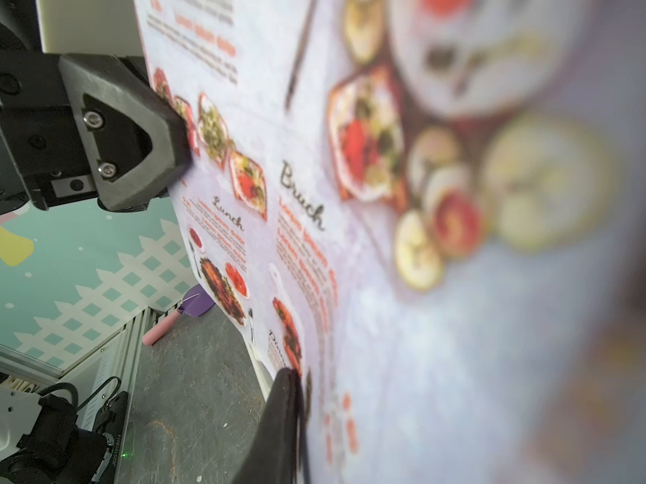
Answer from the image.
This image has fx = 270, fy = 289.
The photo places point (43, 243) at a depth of 50.8 centimetres.
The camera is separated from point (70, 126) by 12.6 centimetres.
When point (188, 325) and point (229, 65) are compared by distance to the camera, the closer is point (229, 65).
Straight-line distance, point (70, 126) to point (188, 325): 50.7 centimetres.
